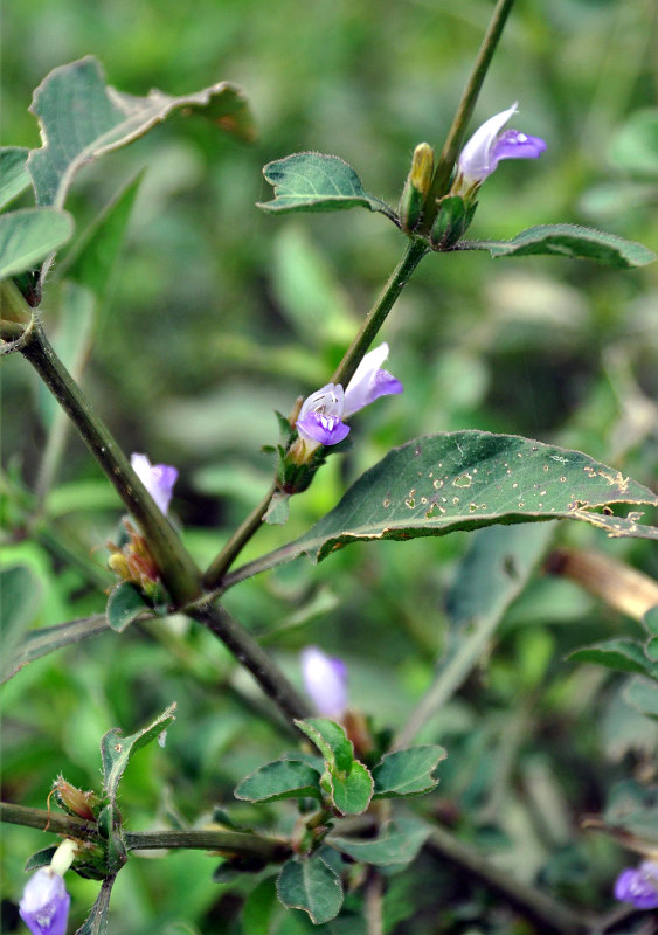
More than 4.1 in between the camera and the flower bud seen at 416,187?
Yes
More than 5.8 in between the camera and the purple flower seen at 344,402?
Yes
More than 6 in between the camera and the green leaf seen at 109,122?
Yes
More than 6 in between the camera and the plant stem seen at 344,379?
Yes
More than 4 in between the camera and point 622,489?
Yes
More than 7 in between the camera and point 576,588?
Yes
